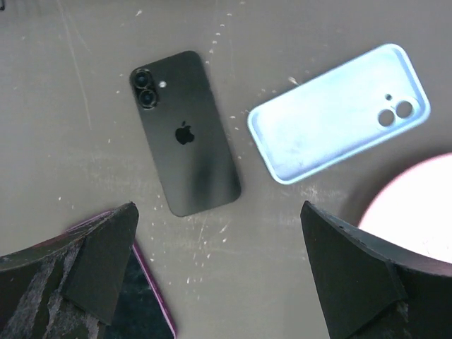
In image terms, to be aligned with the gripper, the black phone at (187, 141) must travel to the right.
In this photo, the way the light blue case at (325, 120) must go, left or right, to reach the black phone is left.
